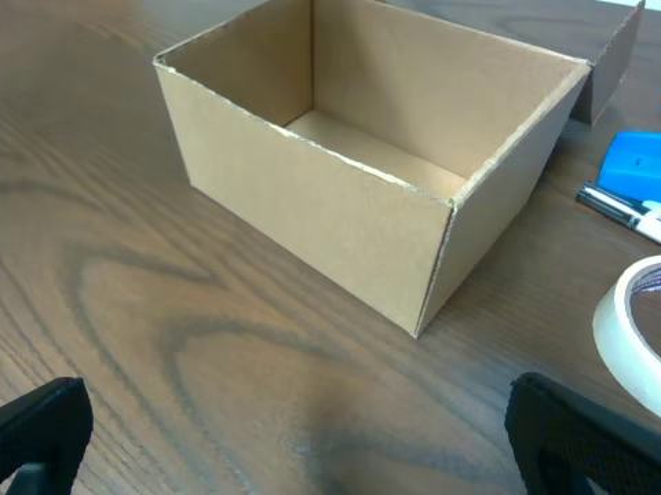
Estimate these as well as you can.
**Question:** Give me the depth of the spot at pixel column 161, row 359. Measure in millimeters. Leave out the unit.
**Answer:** 231

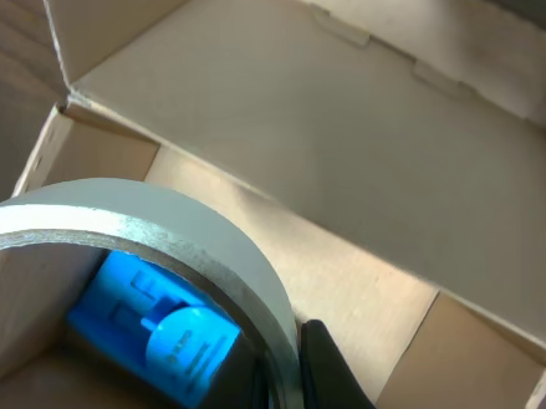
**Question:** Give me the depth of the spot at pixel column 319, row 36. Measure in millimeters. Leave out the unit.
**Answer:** 208

